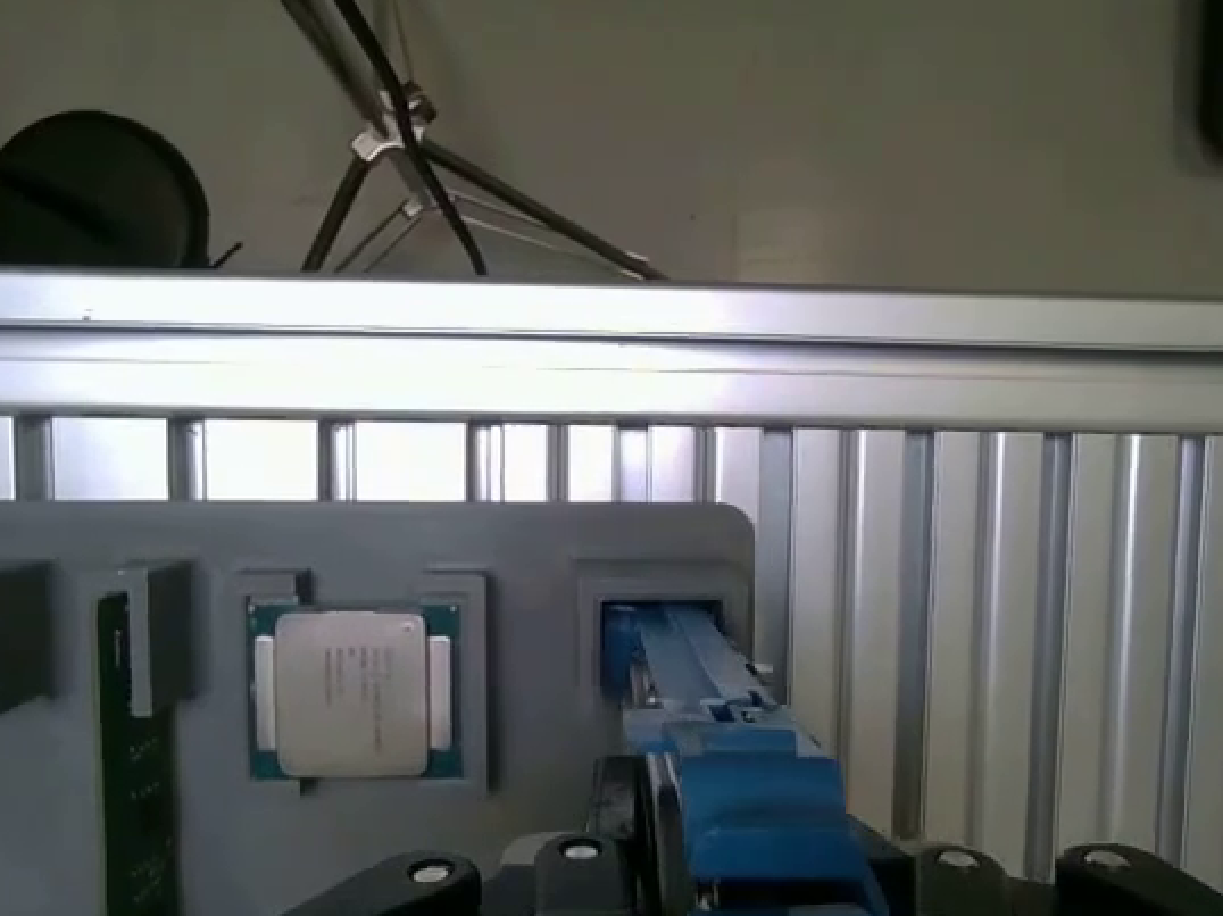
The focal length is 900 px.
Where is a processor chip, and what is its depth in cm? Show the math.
Pixel: (351, 669)
Opposite edges: (350, 612), (350, 776)
Span in the image = 776 - 612 = 164 px
Real span ≈ 4.1 cm
Depth = focal length × real span / span in the image = 900 × 4.1 / 164 = 22.5 cm
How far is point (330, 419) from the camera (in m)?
0.241
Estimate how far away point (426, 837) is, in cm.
23.5
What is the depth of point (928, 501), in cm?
25.7
